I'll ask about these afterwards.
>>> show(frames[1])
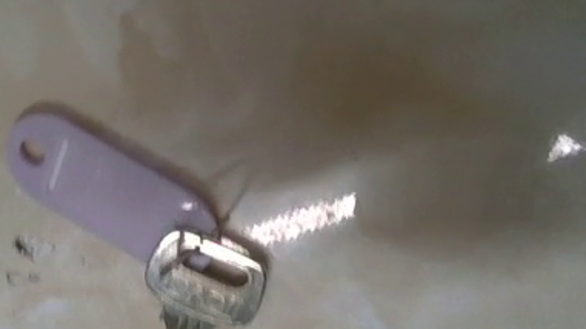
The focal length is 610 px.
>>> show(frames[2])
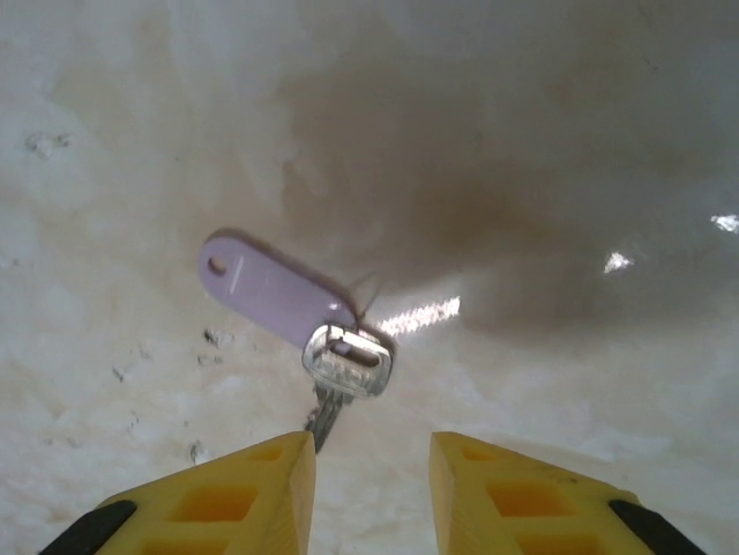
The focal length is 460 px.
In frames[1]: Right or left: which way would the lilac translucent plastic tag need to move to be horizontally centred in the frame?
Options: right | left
right
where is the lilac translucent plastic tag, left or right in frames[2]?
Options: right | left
left
